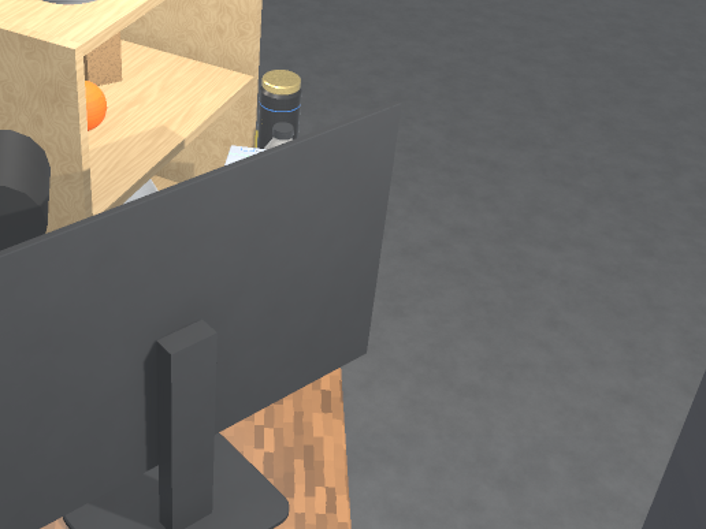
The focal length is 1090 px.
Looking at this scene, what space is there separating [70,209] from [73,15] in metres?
0.220

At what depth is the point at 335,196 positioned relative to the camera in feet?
3.697

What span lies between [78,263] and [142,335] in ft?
0.431

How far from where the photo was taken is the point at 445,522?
214.9 centimetres

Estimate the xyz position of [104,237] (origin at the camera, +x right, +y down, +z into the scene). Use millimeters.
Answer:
(-214, -24, 929)

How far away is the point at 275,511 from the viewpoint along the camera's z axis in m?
1.236

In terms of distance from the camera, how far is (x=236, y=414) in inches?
47.45

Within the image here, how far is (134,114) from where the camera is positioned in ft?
4.789

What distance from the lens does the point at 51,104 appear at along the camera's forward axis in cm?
116.4

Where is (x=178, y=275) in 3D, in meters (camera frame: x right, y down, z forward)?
(-0.165, 0.010, 1.021)

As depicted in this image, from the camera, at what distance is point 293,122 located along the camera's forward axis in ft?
5.944

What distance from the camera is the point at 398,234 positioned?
9.558 ft

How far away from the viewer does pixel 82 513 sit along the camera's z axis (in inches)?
47.39

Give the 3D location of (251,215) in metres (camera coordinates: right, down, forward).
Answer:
(-0.098, -0.048, 1.049)
